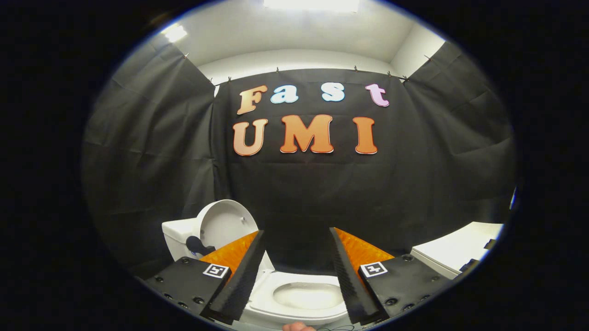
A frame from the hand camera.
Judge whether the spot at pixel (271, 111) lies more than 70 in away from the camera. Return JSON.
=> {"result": false}
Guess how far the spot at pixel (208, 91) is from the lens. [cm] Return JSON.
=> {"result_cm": 137.6}
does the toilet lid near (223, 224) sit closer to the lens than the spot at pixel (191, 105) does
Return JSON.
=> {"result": true}
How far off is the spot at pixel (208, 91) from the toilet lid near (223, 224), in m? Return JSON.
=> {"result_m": 1.863}
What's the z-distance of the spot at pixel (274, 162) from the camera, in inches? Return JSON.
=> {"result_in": 48.4}
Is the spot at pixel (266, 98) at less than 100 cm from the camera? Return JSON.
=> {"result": false}
